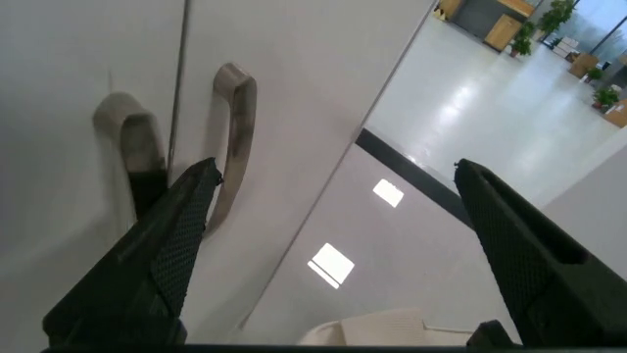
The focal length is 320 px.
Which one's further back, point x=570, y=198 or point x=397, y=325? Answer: Point x=570, y=198
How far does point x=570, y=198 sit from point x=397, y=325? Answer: ~44.7 inches
